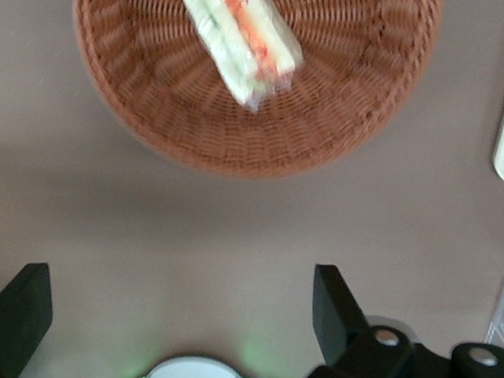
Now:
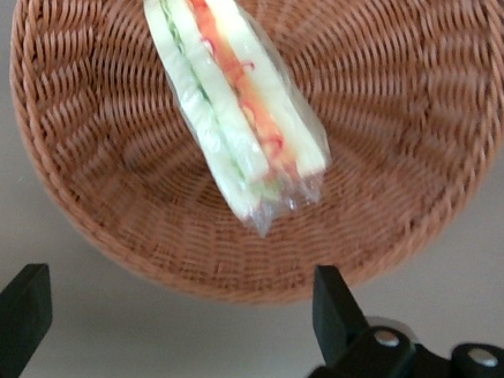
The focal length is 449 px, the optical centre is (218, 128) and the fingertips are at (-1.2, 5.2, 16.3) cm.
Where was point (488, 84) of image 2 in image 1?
[419, 10]
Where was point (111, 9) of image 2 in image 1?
out of view
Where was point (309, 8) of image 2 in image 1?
out of view
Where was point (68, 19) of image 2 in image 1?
out of view
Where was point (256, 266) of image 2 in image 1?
[255, 152]
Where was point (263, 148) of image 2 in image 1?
[254, 56]
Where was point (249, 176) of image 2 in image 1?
[245, 75]
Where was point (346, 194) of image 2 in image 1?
[322, 97]
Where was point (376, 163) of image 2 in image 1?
[345, 73]
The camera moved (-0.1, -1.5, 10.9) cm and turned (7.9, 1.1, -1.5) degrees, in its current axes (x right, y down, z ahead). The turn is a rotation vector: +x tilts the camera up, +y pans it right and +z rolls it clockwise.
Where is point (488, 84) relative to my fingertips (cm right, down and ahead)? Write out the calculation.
Match in image 1: (419, 10)
Lens distortion: small
Corrected for the turn = (419, 10) rotated by (-7.9, -1.1, 1.5) degrees = (406, 80)
Shift in x = 406 - 488 = -82 px
Pixels from centre = 406 - 218 = 188 px
Depth = (focal length × move right - pixels from centre × move ahead) / shift = (449 × (-0.1) - 188 × 10.9) / (-82) = (-44.9 - 2049.2) / (-82) = -2094.1 / (-82) = 25.5 cm
Right of the camera ≈ 15.5 cm
Down from the camera ≈ -2.5 cm
Offset = (right, down, depth) - fingertips = (15.5, -2.5, 25.5) - (-1.2, 5.2, 16.3) = (16.7, -7.7, 9.2) cm
Between the fingers? no
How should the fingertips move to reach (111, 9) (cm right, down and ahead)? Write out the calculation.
Match in image 1: out of view, so can't triangulate
Depth ≈ 28.9 cm
Right of the camera = (x - centre x) × depth / focal length = (111 - 218) × 28.9 / 449 = -6.9 cm
Down from the camera = (y - centre y) × depth / focal length = (9 - 128) × 28.9 / 449 = -7.7 cm
Offset = (right, down, depth) - fingertips = (-6.9, -7.7, 28.9) - (-1.2, 5.2, 16.3) = (-5.7, -12.9, 12.6) cm
Between the fingers? no
